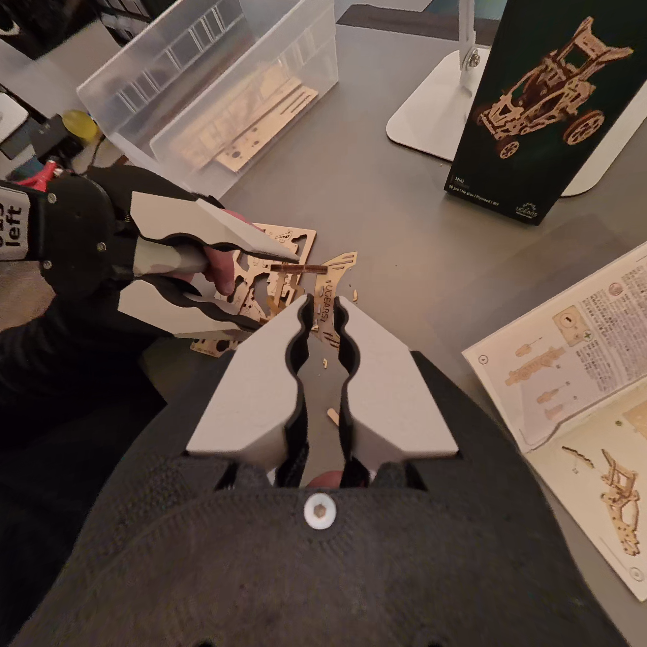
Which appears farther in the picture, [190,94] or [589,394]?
[190,94]

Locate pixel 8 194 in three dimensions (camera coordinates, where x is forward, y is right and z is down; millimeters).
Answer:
(147, -170, -70)

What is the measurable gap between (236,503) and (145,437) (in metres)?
0.031

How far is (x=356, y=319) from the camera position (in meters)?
0.111

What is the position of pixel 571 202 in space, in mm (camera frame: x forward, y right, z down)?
(251, 229, -112)

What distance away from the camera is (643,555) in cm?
16.6

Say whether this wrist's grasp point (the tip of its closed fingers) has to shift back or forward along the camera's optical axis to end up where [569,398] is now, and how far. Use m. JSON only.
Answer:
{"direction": "forward", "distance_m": 0.038}

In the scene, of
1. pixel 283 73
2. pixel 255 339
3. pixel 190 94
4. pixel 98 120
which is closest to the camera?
pixel 255 339

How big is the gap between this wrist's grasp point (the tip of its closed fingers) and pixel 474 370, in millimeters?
121

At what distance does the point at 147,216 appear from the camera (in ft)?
0.514

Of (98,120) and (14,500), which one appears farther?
(98,120)

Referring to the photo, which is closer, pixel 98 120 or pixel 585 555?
pixel 585 555

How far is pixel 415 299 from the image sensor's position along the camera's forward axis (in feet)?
0.840

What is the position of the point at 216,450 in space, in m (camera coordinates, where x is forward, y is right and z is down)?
(0.063, -0.025, 0.030)

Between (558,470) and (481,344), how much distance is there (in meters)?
0.101

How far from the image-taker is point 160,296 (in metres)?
0.162

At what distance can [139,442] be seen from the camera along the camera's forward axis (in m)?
0.064

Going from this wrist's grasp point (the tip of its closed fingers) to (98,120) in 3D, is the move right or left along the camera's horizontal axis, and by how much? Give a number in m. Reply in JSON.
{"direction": "left", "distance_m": 0.315}

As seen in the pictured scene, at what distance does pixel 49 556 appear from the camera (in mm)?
167

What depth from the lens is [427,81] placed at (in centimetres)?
34.2

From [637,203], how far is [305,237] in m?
0.303

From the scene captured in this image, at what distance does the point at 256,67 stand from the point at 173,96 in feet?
0.697

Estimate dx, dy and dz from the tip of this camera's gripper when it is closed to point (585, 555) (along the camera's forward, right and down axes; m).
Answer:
(0.020, 0.166, 0.162)

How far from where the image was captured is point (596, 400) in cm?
19.2

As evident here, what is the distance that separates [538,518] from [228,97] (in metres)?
0.401

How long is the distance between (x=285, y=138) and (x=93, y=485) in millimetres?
437

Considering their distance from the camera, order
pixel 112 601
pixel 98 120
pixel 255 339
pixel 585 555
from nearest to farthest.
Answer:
1. pixel 112 601
2. pixel 255 339
3. pixel 585 555
4. pixel 98 120
